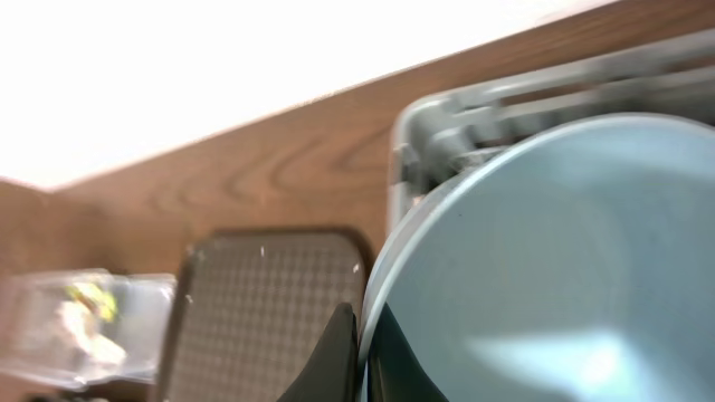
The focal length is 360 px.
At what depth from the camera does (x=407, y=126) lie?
0.283 m

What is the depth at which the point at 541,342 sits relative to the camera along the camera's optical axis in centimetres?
14.1

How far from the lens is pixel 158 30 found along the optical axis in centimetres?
38.9

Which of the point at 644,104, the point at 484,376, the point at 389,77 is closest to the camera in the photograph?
the point at 484,376

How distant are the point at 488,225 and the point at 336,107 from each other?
0.361m

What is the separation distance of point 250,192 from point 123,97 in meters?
0.231

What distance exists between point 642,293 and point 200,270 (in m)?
0.494

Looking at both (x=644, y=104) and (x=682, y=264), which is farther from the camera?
(x=644, y=104)

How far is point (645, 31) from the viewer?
307 millimetres

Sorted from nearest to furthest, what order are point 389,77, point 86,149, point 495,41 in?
point 495,41, point 389,77, point 86,149

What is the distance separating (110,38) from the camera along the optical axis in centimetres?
40.5

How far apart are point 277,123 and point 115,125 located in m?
0.293

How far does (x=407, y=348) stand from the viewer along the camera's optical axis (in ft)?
0.223

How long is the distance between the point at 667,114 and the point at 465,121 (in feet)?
0.438

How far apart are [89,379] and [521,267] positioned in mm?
632

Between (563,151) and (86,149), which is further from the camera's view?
(86,149)

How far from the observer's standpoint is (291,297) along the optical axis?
41.2 centimetres

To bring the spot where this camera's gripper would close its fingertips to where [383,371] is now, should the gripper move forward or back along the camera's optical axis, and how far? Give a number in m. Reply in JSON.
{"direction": "back", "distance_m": 0.035}

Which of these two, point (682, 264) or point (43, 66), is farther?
point (43, 66)

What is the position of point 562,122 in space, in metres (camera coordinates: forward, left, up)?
(0.281, -0.163, 0.060)

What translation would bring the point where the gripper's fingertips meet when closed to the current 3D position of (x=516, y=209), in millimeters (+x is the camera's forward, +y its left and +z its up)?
(40, -61, 31)

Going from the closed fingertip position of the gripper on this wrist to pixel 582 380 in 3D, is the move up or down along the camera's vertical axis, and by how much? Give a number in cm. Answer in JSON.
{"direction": "down", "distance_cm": 3.3}

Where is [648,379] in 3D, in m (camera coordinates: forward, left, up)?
(0.123, -0.101, -0.062)

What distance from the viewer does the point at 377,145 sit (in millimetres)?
416

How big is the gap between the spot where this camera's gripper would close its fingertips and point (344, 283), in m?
0.292

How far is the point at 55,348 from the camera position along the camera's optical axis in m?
0.560

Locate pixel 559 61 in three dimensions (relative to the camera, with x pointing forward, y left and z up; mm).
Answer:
(336, -192, 129)
